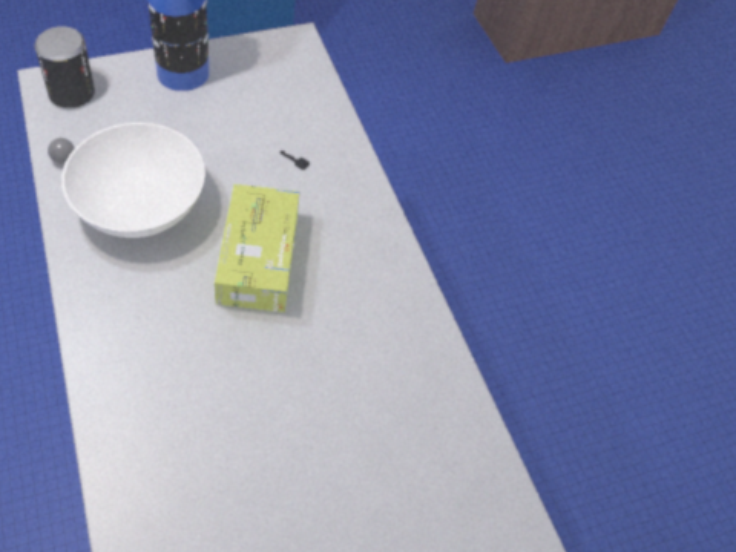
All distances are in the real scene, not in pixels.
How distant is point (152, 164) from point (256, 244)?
0.768ft

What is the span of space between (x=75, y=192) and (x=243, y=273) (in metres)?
0.277

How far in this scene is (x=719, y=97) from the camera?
8.502ft

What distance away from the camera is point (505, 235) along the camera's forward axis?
7.181ft

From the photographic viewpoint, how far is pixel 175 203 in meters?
1.145

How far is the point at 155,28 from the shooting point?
1.180 metres

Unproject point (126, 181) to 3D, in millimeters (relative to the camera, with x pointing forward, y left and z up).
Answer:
(1158, 357, 139)

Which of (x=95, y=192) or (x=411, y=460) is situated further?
(x=95, y=192)

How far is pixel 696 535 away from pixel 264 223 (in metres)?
1.270

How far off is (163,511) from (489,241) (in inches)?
55.75

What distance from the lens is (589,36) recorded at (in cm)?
259.7

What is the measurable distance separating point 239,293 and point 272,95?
40.5cm

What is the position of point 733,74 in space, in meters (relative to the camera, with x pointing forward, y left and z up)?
(2.660, -1.179, 0.655)

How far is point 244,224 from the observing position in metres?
1.081

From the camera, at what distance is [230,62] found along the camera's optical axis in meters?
1.326

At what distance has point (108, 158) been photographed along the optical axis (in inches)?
45.09

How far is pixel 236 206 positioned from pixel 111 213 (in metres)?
0.189

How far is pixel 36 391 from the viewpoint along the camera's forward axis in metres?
1.783

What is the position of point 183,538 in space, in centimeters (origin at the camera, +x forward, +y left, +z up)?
(90.8, 20.8, -29.4)
